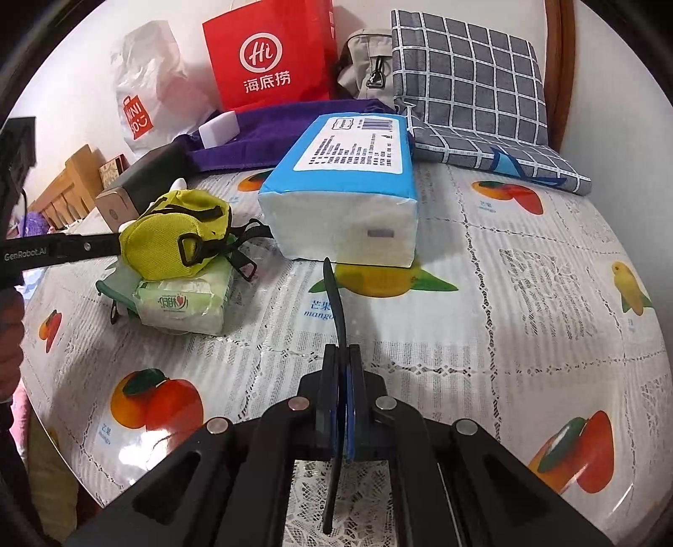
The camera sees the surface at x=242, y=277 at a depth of 16.7 centimeters.
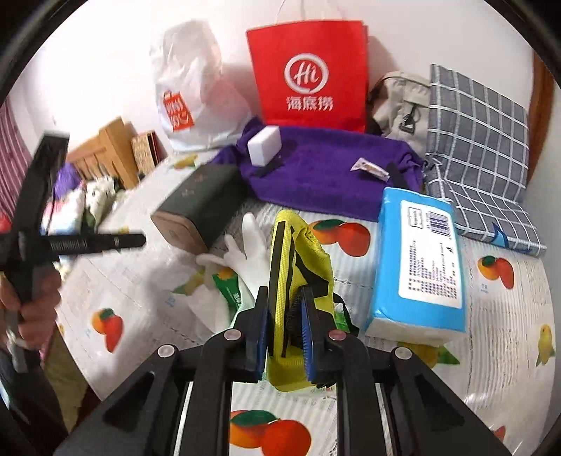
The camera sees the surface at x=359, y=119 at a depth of 36.4 centimeters.
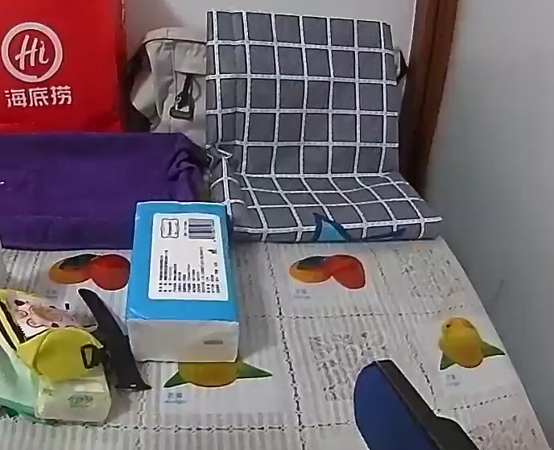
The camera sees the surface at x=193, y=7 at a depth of 69.4 centimeters.
